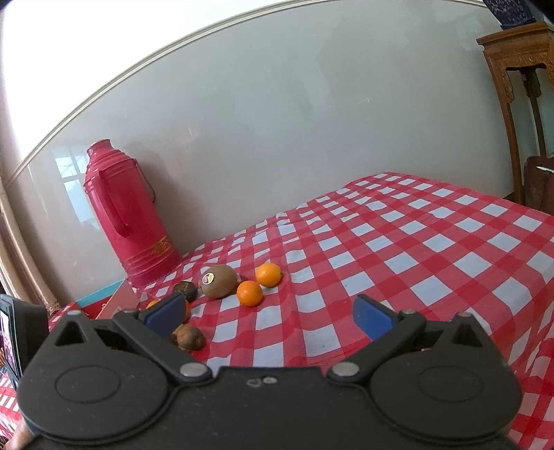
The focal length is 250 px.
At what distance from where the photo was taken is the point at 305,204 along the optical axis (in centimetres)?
62.2

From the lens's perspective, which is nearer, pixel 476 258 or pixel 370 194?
pixel 476 258

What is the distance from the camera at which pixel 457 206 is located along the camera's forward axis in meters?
0.303

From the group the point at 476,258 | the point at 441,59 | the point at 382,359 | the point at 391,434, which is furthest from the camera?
the point at 441,59

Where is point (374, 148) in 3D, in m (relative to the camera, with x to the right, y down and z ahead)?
(0.276, -0.229, 0.620)

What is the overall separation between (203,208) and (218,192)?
5.9cm

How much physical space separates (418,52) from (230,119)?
60.4 cm

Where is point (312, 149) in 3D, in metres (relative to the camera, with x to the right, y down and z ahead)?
(0.105, -0.216, 0.618)

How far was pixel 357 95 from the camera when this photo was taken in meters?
0.577

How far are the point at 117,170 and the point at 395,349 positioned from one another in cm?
58.7

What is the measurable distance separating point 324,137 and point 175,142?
0.381 meters

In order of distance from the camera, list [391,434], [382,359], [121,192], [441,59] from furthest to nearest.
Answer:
[441,59]
[121,192]
[382,359]
[391,434]

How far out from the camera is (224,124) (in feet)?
1.942

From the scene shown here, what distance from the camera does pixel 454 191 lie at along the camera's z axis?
347mm

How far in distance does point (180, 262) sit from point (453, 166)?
83.4 cm

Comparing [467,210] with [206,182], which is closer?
[467,210]

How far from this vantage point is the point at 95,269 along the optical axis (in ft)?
2.267

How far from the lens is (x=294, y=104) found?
584mm

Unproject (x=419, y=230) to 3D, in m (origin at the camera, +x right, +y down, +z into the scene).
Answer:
(0.197, -0.006, 0.300)

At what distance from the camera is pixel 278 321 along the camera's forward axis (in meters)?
0.262

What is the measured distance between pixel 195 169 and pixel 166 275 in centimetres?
27.2

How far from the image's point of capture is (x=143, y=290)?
0.518 m

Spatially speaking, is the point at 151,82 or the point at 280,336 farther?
the point at 151,82
